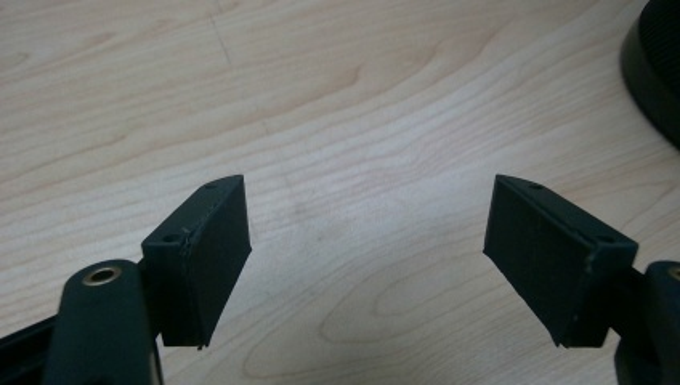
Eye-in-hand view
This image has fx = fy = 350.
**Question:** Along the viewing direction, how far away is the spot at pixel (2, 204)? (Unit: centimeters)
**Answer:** About 15.7 cm

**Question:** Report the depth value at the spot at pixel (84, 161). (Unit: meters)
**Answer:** About 0.169 m

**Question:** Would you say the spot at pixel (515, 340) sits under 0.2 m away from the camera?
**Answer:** Yes

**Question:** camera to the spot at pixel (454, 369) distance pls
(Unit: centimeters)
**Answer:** About 12.1 cm

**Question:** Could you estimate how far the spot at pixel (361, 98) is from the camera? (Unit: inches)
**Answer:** About 7.5 in

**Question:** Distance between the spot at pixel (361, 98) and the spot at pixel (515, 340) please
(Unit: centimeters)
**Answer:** About 13.4 cm

